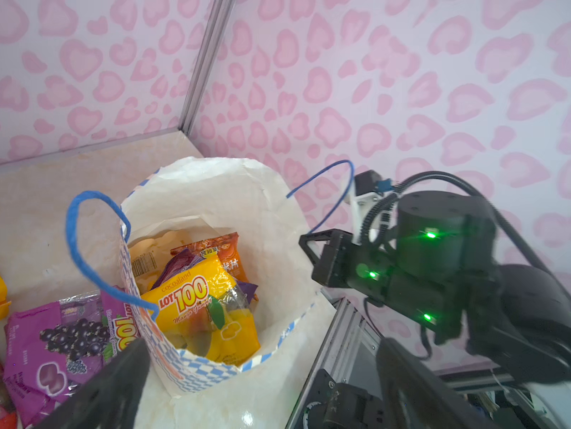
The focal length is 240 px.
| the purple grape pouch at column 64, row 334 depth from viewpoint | 30.0 cm |
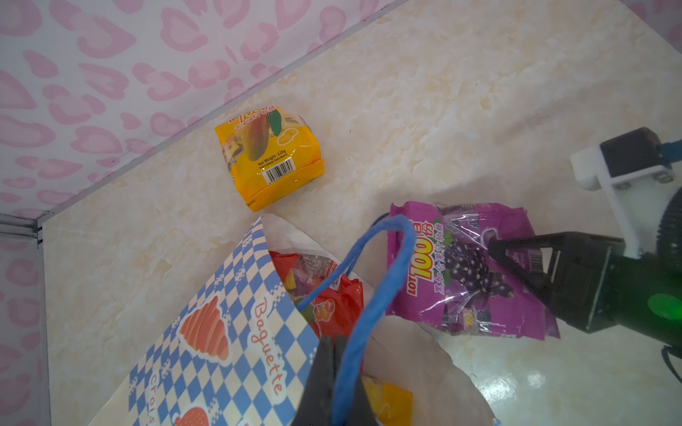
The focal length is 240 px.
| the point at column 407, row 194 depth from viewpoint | 36.2 cm |
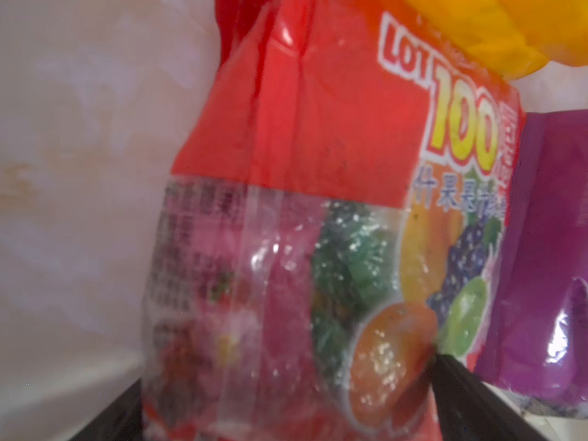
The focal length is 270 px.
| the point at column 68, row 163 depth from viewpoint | 8.0 cm |
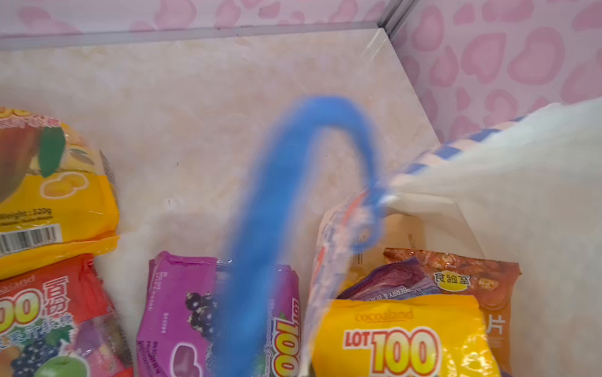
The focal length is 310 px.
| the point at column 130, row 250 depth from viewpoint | 33.1 cm |
